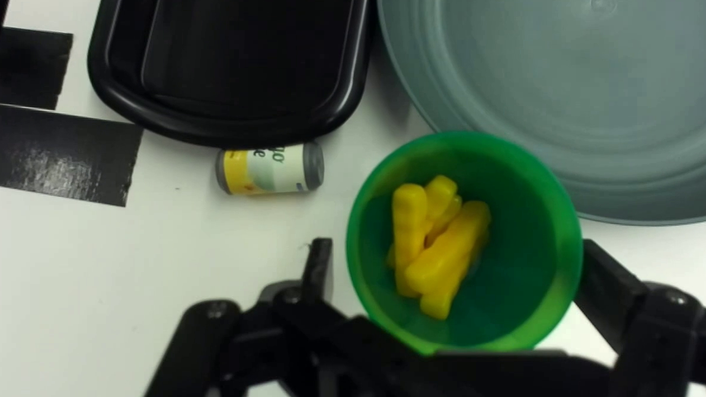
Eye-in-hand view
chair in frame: no
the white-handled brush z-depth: no white-handled brush in this image
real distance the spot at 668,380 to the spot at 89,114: 30 cm
